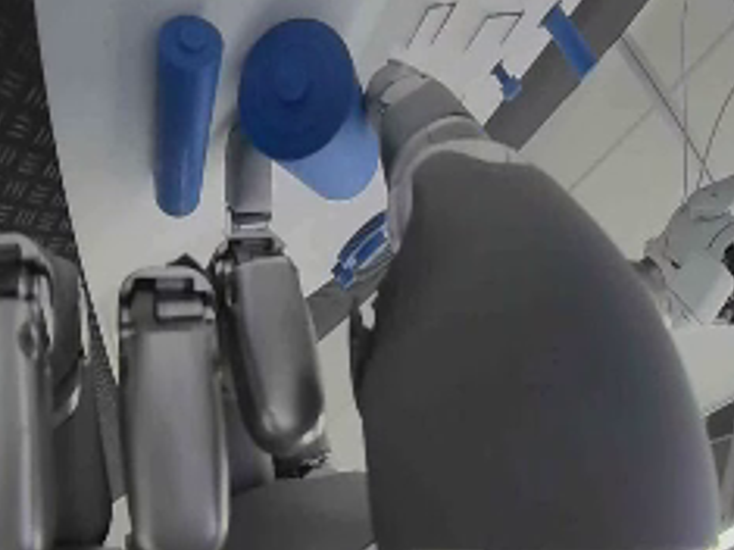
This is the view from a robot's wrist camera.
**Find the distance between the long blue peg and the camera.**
8.6 centimetres

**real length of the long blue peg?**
4.6 centimetres

